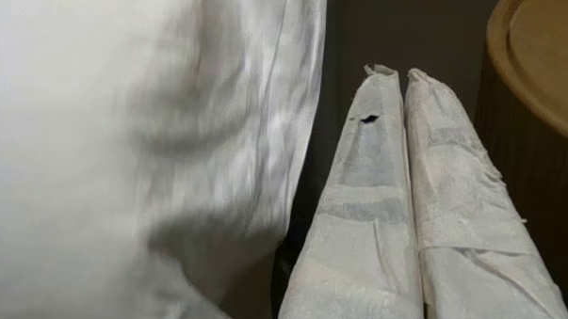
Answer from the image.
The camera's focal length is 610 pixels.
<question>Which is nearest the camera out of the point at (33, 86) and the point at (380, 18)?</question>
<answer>The point at (33, 86)</answer>
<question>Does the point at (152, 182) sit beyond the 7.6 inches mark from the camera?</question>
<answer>Yes</answer>
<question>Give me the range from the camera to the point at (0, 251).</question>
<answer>10.7 inches</answer>
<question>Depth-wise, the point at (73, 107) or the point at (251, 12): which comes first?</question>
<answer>The point at (73, 107)</answer>
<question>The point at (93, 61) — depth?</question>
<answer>12.5 inches</answer>
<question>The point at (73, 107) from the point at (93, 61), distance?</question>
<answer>1.2 inches</answer>
